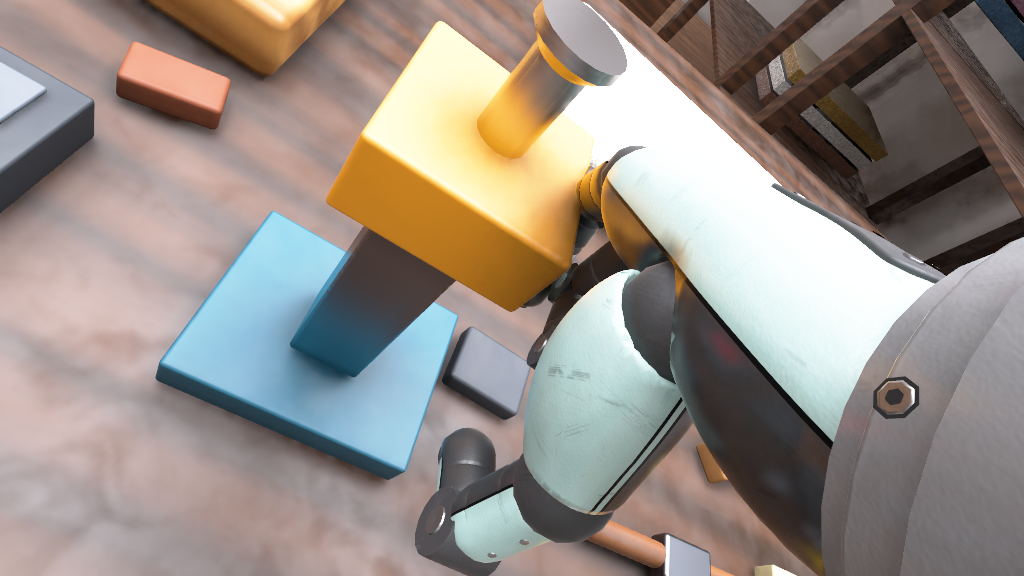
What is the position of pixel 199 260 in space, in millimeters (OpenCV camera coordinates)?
(-161, -14, 278)

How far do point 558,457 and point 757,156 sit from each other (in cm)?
82.6

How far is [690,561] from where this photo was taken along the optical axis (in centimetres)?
34.3

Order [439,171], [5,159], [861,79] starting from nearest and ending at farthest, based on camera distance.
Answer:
[439,171], [5,159], [861,79]

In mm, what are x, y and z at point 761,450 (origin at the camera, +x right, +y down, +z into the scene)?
(29, 19, 64)

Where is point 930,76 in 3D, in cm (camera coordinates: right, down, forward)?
(196.4, -99.3, 254.0)

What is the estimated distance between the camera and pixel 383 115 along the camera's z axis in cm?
14.2

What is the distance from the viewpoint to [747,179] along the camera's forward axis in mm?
99

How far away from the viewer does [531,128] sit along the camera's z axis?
0.154 metres

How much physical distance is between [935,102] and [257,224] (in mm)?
3066

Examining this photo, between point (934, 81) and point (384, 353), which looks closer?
point (384, 353)

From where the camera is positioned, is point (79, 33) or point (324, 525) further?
point (79, 33)

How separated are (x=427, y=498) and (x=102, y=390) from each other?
0.157 metres

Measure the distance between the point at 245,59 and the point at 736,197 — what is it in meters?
0.350

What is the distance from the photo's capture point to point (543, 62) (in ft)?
0.457

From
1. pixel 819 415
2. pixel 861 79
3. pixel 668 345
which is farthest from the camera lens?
pixel 861 79

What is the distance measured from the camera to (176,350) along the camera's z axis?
23.3cm

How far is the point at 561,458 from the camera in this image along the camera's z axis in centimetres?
10.0

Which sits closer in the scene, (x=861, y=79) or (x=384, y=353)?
(x=384, y=353)

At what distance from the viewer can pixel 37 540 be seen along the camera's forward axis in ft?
0.653

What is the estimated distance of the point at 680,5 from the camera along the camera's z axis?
3570 mm

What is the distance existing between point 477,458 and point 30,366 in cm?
20.3

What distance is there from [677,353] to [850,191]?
8.693 ft
